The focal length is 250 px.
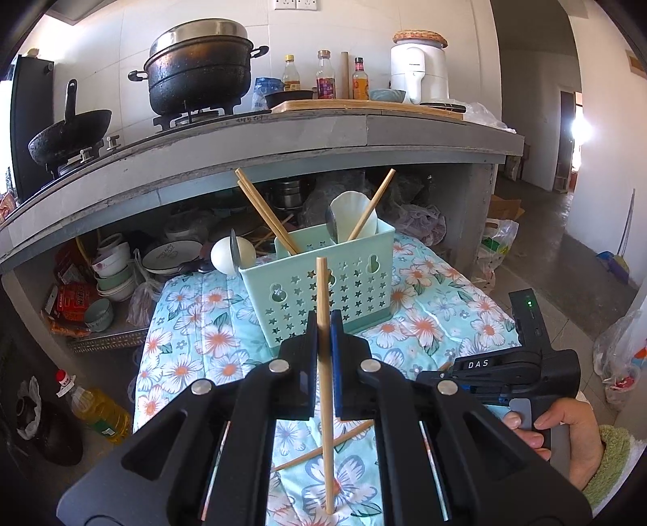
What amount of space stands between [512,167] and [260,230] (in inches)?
182.13

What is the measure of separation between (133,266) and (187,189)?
16.12 inches

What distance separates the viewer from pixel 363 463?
178 mm

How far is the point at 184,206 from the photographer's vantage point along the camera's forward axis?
29.88 inches

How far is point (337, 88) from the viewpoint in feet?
2.664

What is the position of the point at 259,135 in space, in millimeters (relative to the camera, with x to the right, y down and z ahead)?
(-100, -184, 334)

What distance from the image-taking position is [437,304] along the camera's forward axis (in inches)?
14.30

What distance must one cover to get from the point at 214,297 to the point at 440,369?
374 millimetres

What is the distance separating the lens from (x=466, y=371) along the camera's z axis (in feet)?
0.581

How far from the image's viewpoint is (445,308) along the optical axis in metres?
0.356

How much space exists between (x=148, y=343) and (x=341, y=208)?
1.213 ft

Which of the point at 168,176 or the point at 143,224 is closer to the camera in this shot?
the point at 168,176

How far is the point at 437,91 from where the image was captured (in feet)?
2.249

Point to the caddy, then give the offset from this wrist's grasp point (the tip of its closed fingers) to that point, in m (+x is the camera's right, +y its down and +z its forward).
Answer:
(301,278), offset (-0.026, -0.011, 0.138)

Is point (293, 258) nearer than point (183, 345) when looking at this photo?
Yes

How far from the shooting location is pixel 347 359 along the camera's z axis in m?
0.086

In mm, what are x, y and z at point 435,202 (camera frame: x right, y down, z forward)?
(368, -183, 757)

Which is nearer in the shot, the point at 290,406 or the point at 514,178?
the point at 290,406
